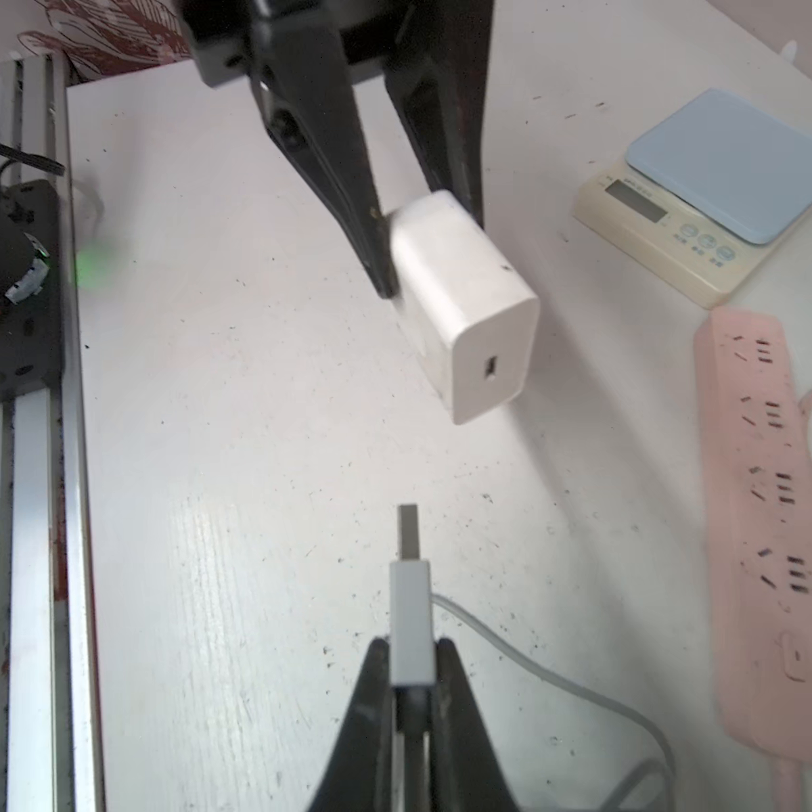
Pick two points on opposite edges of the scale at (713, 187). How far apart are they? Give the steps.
Real span ≈ 12.8 cm
Edges: (649, 130), (775, 247)
Span in the image = √((775 − 649)² + (247 − 130)²) = 172 px
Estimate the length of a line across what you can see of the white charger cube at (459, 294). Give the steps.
Real span ≈ 7.2 cm
Edges: (410, 203), (514, 396)
Span in the image = √((514 − 410)² + (396 − 203)²) = 219 px
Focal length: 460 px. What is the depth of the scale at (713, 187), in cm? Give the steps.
Distance from the camera = focal length × real span / span in the image = 460 × 12.8 / 172 = 34.2 cm
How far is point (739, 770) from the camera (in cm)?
21.3
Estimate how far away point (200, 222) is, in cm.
37.8
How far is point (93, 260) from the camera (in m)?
0.36
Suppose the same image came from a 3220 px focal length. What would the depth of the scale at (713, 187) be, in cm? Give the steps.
Distance from the camera = focal length × real span / span in the image = 3220 × 12.8 / 172 = 239.6 cm
